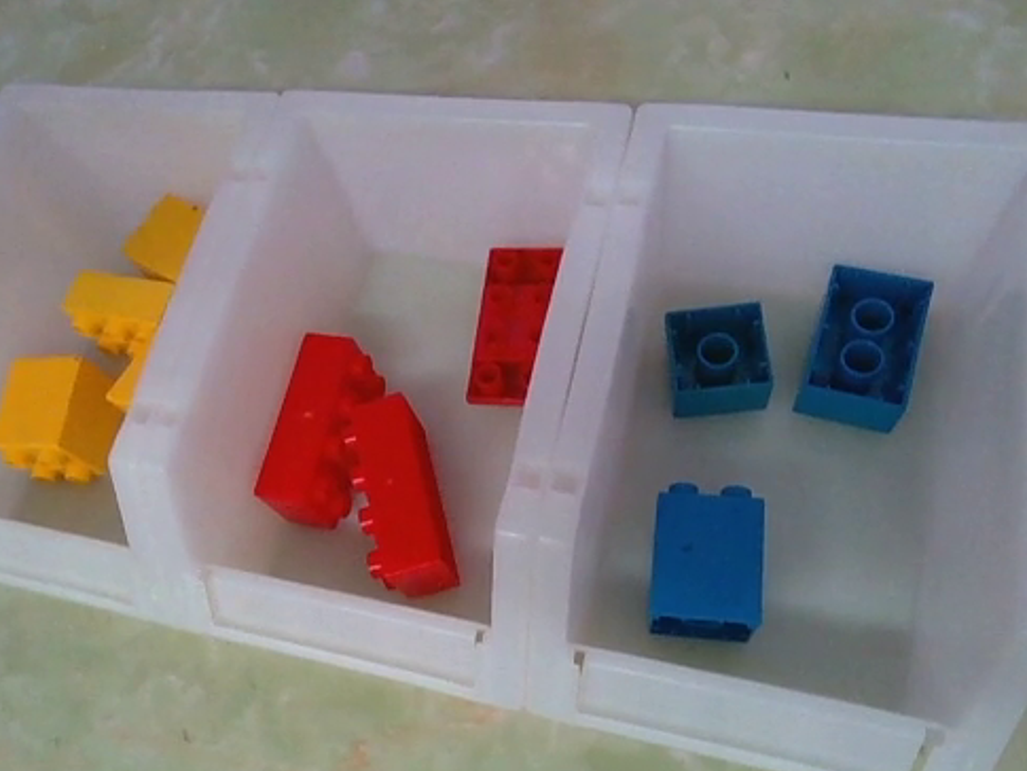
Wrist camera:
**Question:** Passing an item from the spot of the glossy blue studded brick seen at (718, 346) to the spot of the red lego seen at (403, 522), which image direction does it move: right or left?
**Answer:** left

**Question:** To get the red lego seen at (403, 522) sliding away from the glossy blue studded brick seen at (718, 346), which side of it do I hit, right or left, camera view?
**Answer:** right

